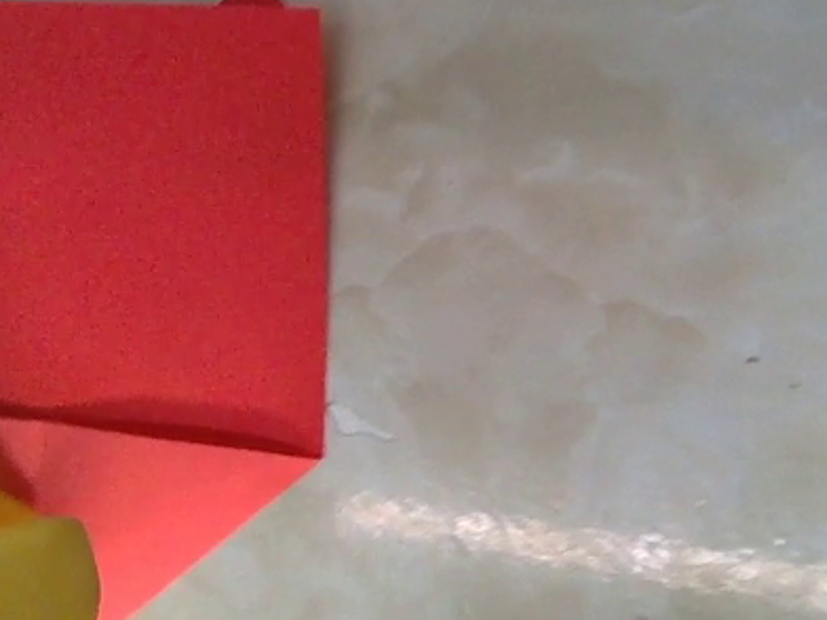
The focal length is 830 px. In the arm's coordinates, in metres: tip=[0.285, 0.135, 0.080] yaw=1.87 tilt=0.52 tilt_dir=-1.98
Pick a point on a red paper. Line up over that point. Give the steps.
Red paper: at (127, 152)
Where the gripper would land: (648, 391)
Offset right in the image: about -0.116 m
Offset up in the image: about 0.045 m
Image right, in the arm's axes = (cos(yaw), sin(yaw)) = (cos(1.87), sin(1.87)) = (-0.295, 0.956)
Image up, in the arm's axes = (-sin(yaw), cos(yaw)) = (-0.956, -0.295)
Move = offset right * image right + offset up * image up = -0.116 * (-0.295, 0.956) + 0.045 * (-0.956, -0.295) = (-0.009, -0.124) m
New position = tip + move = (0.285, 0.135) + (-0.009, -0.124) = (0.276, 0.011) m
Distance to move = sqrt((-0.009)^2 + (-0.124)^2) = 0.124 m
Lined up to begin with (within 0.02 m)? 0.124 >= 0.02, so no
